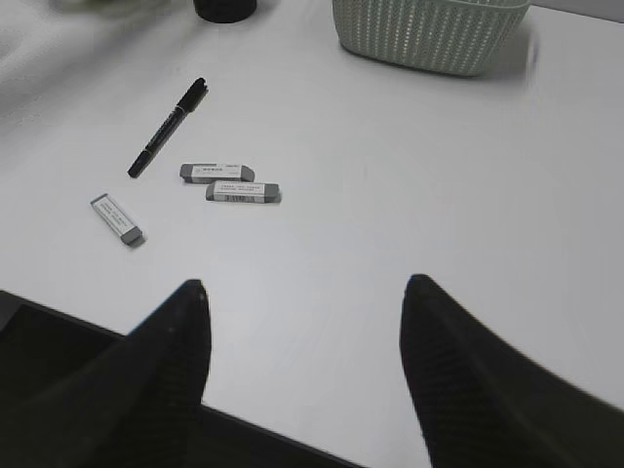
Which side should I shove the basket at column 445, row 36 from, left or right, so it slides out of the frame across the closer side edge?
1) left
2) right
1) left

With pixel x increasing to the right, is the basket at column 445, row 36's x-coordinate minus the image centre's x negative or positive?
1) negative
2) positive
2) positive

